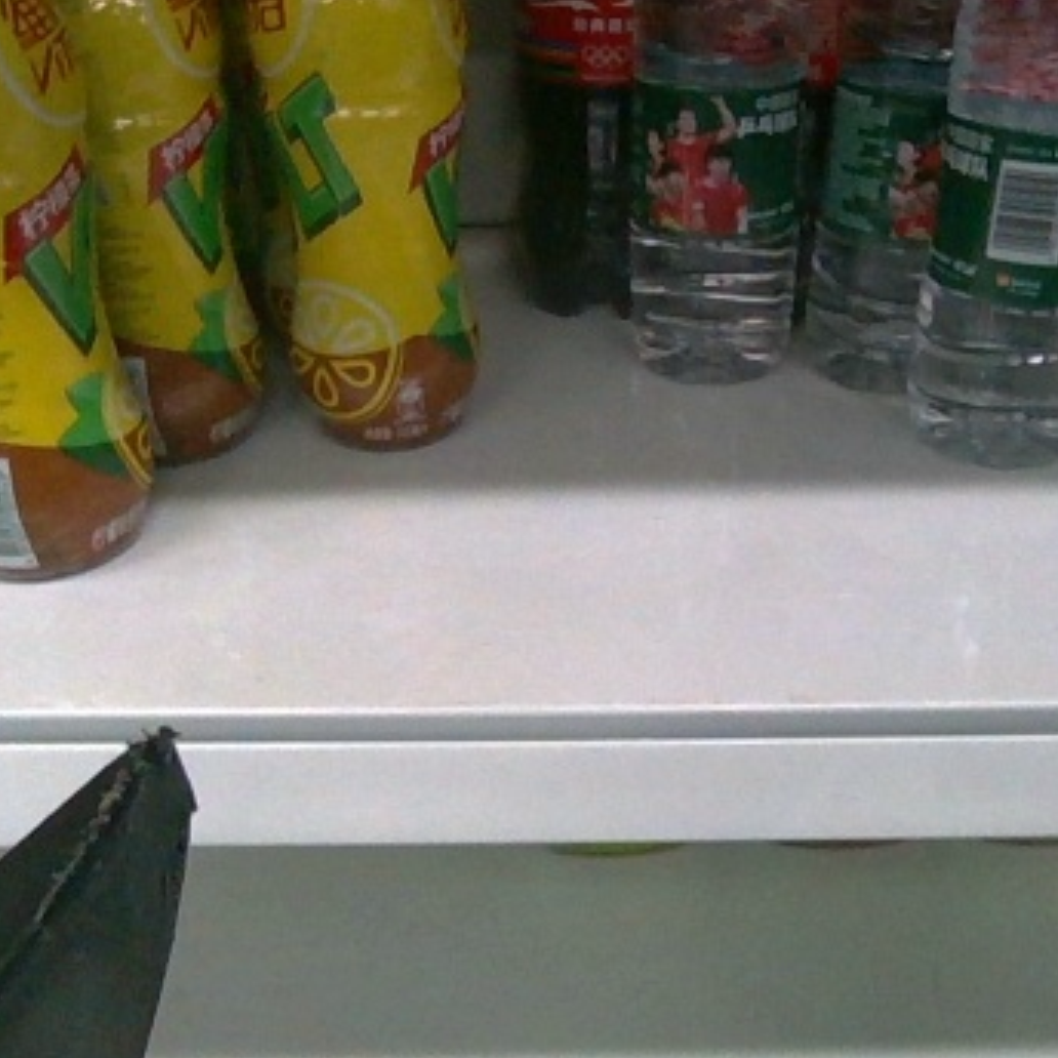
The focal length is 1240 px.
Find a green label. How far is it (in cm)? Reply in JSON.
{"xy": [1034, 213], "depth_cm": 37.8}
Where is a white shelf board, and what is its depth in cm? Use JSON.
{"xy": [641, 607], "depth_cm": 35.9}
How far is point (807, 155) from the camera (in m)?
0.46
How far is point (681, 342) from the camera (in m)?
0.48
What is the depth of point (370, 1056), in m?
0.52
